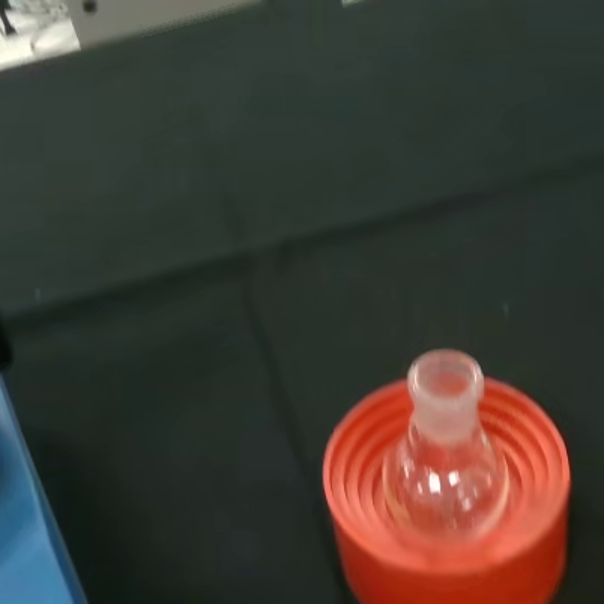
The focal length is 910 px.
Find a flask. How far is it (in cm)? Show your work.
Location: (445, 462)
Endpoints: (404, 434), (501, 457)
Span in pixels = √((501 - 404)² + (457 - 434)²) = 100 px
Real span ≈ 4.0 cm
Depth = focal length × real span / span in pixels = 910 × 4.0 / 100 = 36.4 cm
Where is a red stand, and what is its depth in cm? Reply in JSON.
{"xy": [451, 567], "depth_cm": 32.5}
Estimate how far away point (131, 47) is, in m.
0.765
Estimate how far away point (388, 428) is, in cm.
37.5
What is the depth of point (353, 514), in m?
0.348
